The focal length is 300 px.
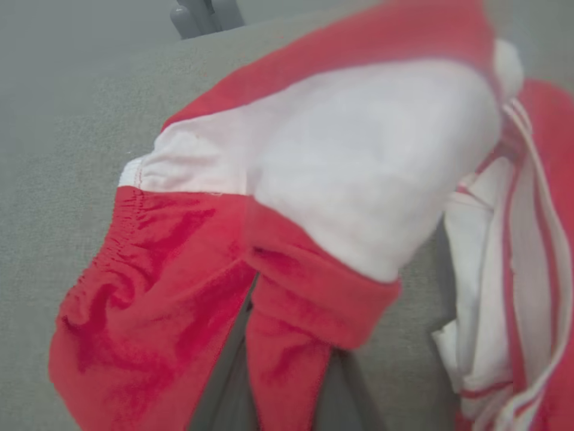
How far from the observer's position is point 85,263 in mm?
178

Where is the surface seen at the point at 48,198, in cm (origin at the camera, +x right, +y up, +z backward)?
(-17.7, 1.3, -21.0)

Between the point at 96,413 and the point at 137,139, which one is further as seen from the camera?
the point at 137,139

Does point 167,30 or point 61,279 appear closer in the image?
point 61,279

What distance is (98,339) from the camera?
0.112 metres

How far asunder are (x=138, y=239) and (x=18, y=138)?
0.777 feet

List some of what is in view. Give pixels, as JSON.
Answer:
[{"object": "garment", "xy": [170, 288]}]

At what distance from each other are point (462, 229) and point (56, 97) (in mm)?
343

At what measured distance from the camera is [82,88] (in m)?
0.258

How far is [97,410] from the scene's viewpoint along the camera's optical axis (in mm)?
105

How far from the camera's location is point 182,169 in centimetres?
12.2

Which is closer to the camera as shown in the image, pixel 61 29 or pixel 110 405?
pixel 110 405

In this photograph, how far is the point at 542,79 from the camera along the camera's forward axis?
0.535 ft

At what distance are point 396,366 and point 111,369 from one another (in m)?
0.116

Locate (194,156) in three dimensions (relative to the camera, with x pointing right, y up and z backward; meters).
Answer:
(-0.038, 0.024, -0.120)

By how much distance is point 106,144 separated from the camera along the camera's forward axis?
8.56 inches

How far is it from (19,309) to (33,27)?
0.588m

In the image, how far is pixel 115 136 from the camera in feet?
0.718
